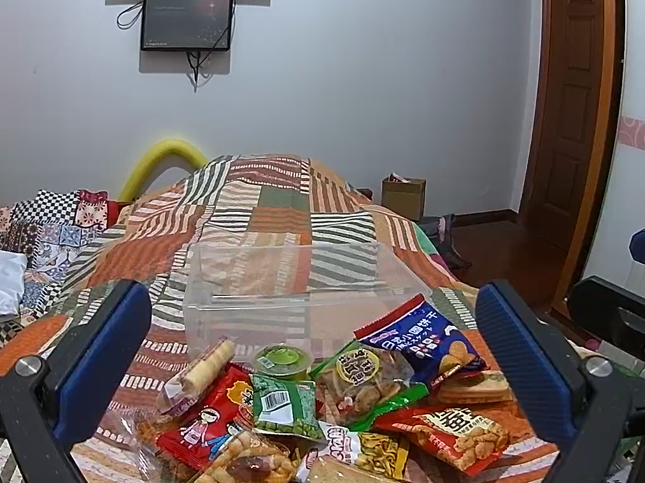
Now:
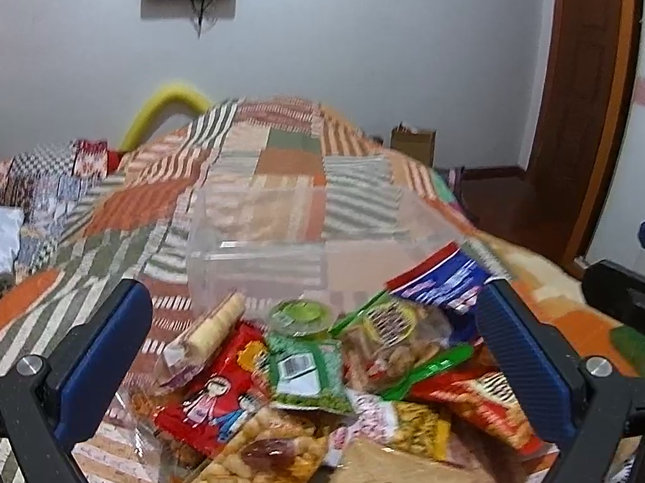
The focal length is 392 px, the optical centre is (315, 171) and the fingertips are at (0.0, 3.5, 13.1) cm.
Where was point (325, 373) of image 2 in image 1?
[300, 406]
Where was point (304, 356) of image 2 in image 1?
[282, 392]
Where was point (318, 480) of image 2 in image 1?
out of view
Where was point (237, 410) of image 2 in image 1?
[225, 435]
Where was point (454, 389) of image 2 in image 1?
[411, 421]
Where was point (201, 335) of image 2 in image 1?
[196, 373]
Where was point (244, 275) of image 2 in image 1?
[234, 324]
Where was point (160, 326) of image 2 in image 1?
[161, 367]
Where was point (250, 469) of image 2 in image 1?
[234, 480]
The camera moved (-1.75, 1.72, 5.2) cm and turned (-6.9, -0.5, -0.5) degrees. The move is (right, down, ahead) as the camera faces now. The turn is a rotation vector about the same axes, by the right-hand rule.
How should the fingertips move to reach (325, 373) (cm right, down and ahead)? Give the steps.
Match in image 1: (300, 406)
Lens distortion: too large to triangulate
Depth ≈ 22.6 cm
Right of the camera ≈ 0.7 cm
Down from the camera ≈ 12.9 cm
From the fingertips = (right, down, depth) − fingertips = (0.7, 12.9, 22.6) − (0.0, 3.5, 13.1) = (0.7, 9.4, 9.5) cm
Would the fingertips close on that exact spot? no
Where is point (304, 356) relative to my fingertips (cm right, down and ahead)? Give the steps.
Match in image 1: (282, 392)
Lens distortion: too large to triangulate
Depth ≈ 23.9 cm
Right of the camera ≈ -0.7 cm
Down from the camera ≈ 12.3 cm
From the fingertips = (right, down, depth) − fingertips = (-0.7, 12.3, 23.9) − (0.0, 3.5, 13.1) = (-0.7, 8.8, 10.8) cm
Would the fingertips close on that exact spot? no
